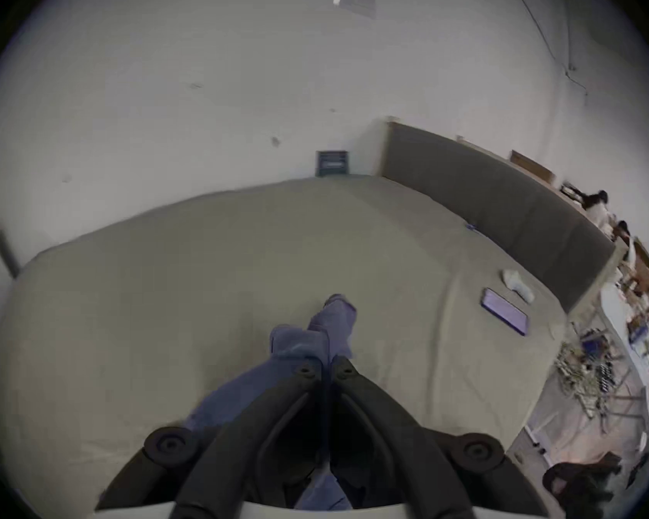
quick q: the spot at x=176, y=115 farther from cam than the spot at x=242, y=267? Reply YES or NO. YES
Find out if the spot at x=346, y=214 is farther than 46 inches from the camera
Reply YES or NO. NO
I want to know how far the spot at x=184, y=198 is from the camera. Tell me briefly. The camera is 31.5 inches from the spot at x=184, y=198.
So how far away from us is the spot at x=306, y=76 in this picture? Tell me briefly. Depth: 29.0 inches.
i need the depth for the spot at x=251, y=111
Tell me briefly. I'd estimate 29.1 inches.
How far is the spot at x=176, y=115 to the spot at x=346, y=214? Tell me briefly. That's roughly 30.4 inches.
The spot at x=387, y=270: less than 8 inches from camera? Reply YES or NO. NO
